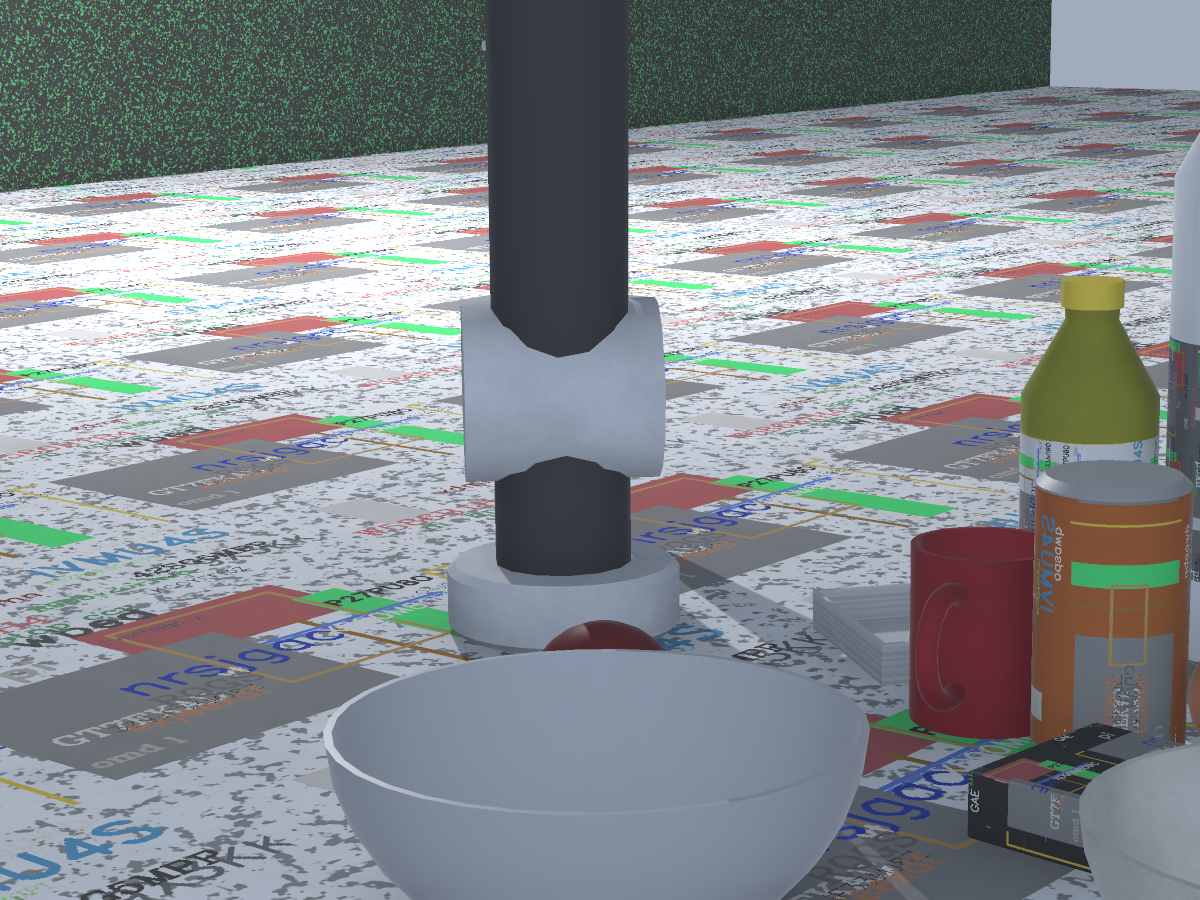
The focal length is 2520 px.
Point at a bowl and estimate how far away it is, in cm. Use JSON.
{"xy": [597, 762], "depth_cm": 98.5}
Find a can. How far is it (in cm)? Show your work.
Position in the image: (1111, 599)
Edges: (1109, 725), (1115, 460)
Size in the image = sqrt((1115 - 1109)^2 + (725 - 460)^2) = 265 px
Physical size: about 11.4 cm
Distance = focal length * physical size / size in the image = 2520 * 11.4 / 265 = 108.4 cm
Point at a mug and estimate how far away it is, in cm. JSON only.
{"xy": [971, 631], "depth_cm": 110.4}
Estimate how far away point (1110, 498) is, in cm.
104.3
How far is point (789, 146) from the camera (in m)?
4.371
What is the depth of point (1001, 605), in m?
1.100
